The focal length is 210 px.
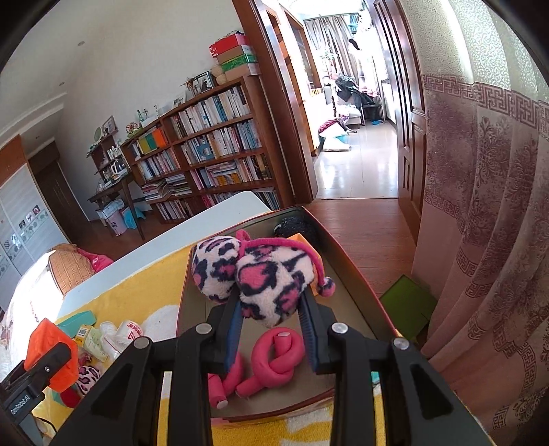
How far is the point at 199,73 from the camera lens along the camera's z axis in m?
1.226

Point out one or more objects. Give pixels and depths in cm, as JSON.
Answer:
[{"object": "leopard-print plush toy", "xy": [260, 278], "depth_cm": 10.2}]

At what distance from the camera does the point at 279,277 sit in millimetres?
103

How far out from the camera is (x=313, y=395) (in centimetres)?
14.4

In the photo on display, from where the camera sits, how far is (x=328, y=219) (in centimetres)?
153.3

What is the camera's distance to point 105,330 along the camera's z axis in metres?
0.232

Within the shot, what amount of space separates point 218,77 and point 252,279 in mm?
1569

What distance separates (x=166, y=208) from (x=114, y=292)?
6.581ft

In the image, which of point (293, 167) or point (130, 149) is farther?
point (130, 149)

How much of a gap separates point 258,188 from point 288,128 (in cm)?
52.0

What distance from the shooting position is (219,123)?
1.349m

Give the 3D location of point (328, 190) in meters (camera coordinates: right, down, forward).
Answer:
(0.546, -0.406, 1.873)

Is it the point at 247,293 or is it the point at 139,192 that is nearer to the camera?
the point at 247,293

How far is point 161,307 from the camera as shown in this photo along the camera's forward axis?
0.989 ft

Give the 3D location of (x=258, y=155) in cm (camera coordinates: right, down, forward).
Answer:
(-8.1, -56.2, 143.0)

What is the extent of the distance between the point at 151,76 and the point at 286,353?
2268 millimetres

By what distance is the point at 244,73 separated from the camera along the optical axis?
1.042 metres
